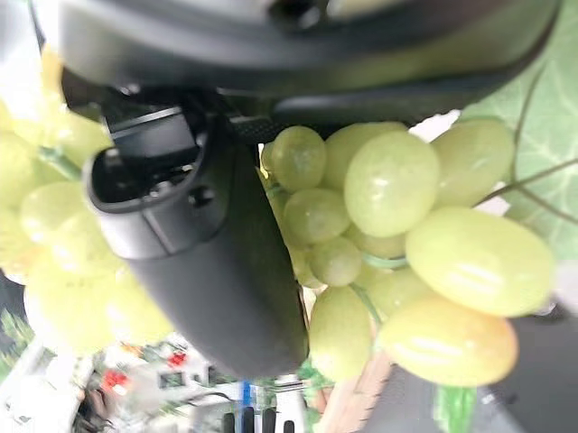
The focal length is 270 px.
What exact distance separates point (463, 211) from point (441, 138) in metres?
0.021

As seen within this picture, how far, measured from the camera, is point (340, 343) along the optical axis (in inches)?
3.51

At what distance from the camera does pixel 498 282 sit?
6.4cm

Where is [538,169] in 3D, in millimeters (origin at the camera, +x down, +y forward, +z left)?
(-15, 74, -69)

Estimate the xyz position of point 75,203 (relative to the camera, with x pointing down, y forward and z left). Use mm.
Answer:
(-7, 88, 68)

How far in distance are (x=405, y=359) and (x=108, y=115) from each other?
0.101 meters

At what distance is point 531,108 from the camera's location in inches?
2.75

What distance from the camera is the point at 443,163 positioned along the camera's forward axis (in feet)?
0.238

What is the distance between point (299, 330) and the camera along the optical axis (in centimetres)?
9.1

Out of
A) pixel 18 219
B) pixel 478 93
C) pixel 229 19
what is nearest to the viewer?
pixel 229 19

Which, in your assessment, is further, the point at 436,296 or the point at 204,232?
the point at 436,296

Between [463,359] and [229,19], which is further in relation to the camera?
[463,359]

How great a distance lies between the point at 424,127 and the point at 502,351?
2.59 inches

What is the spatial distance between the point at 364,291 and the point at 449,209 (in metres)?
0.039

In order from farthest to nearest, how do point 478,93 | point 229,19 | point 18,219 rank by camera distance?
point 18,219, point 478,93, point 229,19

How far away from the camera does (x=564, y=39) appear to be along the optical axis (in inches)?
2.50

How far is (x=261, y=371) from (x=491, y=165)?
0.100m

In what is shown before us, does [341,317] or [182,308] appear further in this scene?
[341,317]

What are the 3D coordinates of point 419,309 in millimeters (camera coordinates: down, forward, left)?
(25, 79, -38)

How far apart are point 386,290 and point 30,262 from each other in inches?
4.69

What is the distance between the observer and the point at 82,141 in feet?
0.274

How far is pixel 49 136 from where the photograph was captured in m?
0.088

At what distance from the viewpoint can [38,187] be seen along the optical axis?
89mm
